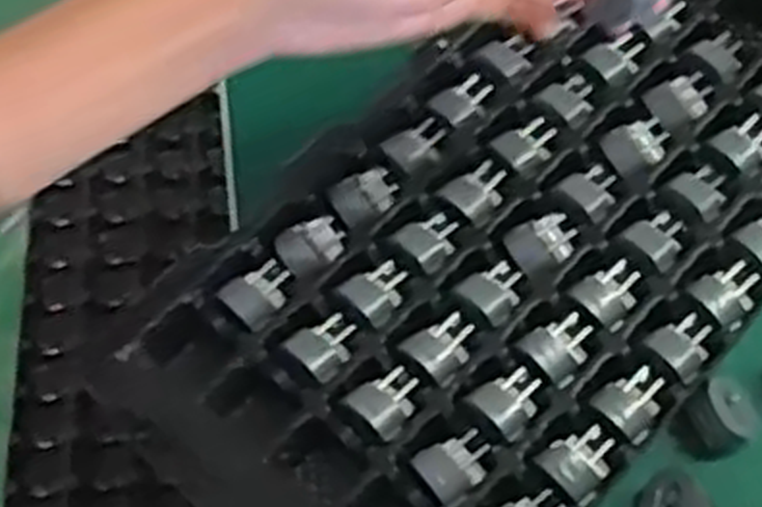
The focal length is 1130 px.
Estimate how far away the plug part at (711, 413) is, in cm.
46.0
